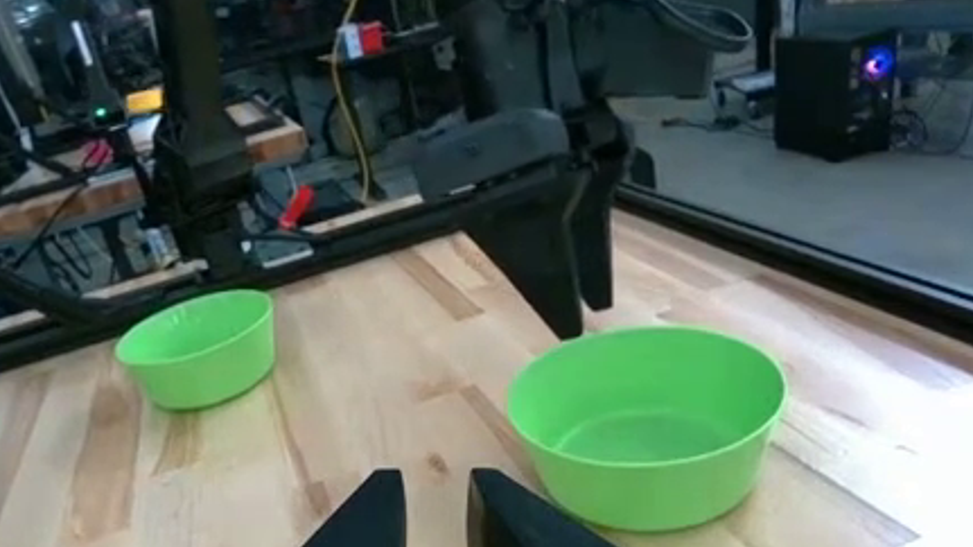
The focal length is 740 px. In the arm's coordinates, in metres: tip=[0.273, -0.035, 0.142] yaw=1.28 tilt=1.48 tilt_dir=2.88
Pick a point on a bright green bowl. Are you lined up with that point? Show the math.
Bright green bowl: at (193, 374)
Going straight down, the gripper lands: below the picture
Gap right in the picture ≈ -0.172 m
Gap up in the picture ≈ 0.359 m
Picture right, in the arm's axes = (cos(yaw), sin(yaw)) = (cos(1.28), sin(1.28)) = (0.287, 0.958)
Picture up, in the arm's axes = (-sin(yaw), cos(yaw)) = (-0.958, 0.287)
Move = gap right · picture right + gap up · picture up = -0.172 · (0.287, 0.958) + 0.359 · (-0.958, 0.287) = (-0.393, -0.062) m
Goal = tip + move = (0.273, -0.035) + (-0.393, -0.062) = (-0.120, -0.097) m
Distance to move = √((-0.393)² + (-0.062)²) = 0.398 m
Lined up (within 0.02 m)? 0.398 ≥ 0.02, so no
